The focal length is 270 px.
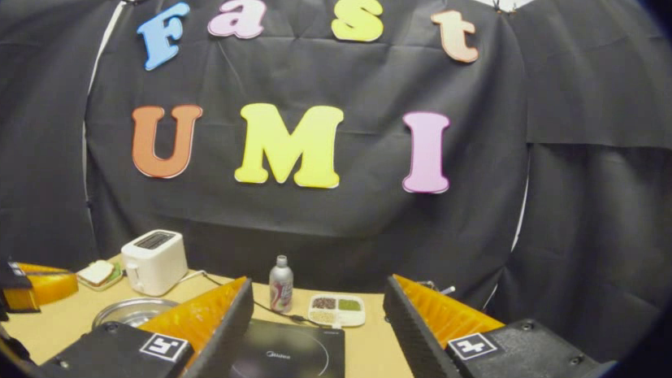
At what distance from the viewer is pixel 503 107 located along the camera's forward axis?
82.8 cm

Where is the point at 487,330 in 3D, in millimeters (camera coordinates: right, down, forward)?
(61, 63, 76)

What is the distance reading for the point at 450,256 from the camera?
0.875 meters

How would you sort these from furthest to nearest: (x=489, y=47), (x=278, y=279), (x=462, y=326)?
1. (x=489, y=47)
2. (x=278, y=279)
3. (x=462, y=326)

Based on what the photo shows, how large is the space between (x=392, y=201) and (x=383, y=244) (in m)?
0.169

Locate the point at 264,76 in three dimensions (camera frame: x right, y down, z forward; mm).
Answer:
(-253, -462, 849)

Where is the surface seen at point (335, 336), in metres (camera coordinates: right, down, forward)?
(0.006, 0.382, 0.514)

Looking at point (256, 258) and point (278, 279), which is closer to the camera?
point (278, 279)

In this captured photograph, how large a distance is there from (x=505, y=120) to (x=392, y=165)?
1.710 ft

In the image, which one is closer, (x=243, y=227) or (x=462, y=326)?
(x=462, y=326)

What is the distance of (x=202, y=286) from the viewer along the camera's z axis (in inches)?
28.03

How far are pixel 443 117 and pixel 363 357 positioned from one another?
2.828 feet

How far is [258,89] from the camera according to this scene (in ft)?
2.807

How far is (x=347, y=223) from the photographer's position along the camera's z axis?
2.855 ft

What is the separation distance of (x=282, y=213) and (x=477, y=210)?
69.8 cm

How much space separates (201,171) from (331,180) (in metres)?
0.465

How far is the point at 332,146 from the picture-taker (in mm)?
867

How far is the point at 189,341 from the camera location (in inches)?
2.75

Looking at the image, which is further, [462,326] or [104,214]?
[104,214]

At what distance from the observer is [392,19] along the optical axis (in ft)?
2.764

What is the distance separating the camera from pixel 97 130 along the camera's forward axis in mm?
790

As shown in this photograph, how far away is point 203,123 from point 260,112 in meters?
0.219

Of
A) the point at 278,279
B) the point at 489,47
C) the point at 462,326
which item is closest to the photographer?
the point at 462,326
